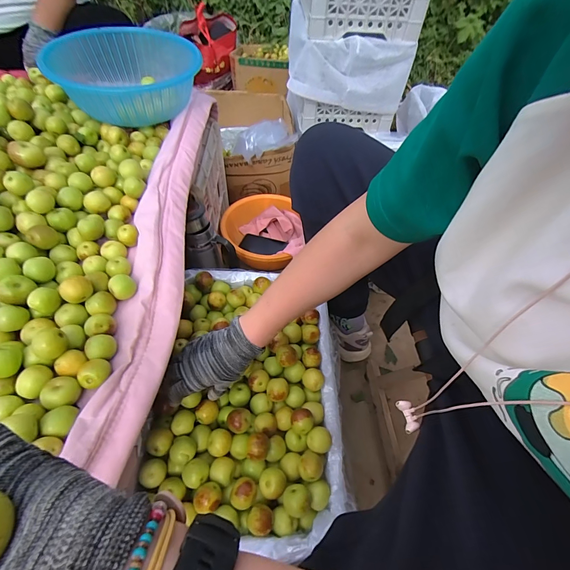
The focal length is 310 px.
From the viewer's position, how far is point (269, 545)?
1.181ft

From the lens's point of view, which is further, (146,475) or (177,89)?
(177,89)

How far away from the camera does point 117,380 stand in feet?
1.108

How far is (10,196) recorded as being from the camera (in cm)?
43.7

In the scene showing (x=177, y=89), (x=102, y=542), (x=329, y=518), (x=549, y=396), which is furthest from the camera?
(x=177, y=89)

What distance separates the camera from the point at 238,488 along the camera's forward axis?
383mm

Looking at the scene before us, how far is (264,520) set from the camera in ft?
1.219

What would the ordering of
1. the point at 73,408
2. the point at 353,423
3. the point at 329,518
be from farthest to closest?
the point at 353,423, the point at 329,518, the point at 73,408

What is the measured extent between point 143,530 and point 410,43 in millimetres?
1078

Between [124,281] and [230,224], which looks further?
[230,224]

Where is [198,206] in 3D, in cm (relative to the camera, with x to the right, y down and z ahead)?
(-17.0, -15.4, 60.4)

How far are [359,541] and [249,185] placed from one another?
96.6 centimetres

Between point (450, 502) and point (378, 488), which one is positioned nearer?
point (450, 502)

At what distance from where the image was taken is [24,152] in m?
0.468

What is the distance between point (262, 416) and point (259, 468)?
6.5cm

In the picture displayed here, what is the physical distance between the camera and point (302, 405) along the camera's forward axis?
0.466 m

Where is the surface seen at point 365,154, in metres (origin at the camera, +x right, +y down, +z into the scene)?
(0.125, -0.203, 0.480)

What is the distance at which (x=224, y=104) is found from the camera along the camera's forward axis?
1.228 m

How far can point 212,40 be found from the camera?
149.3cm

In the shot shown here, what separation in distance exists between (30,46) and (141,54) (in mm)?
351

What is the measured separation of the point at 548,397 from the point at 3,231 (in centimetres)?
58.1

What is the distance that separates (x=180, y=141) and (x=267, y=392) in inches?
18.78

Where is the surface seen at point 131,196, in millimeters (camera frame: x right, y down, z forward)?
(-247, -142, 494)
